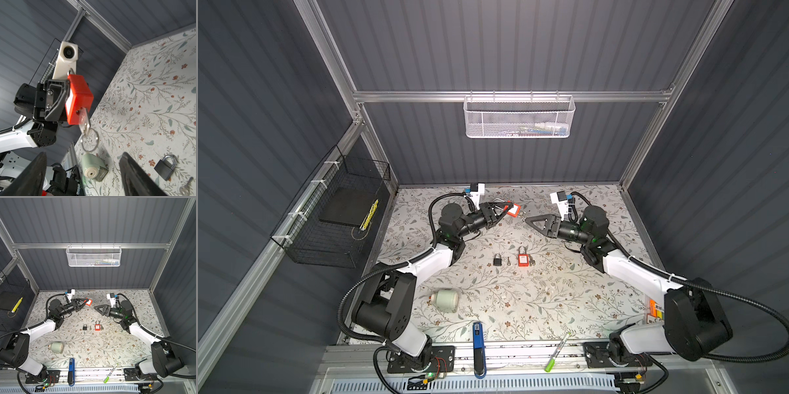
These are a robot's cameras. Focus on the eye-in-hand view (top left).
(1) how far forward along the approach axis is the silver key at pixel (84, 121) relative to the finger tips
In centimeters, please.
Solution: Still 2.2 centimeters.
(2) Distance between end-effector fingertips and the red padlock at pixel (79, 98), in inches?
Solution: 2.0 inches away.
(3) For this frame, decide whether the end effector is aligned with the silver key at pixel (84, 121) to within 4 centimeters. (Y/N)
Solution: Y
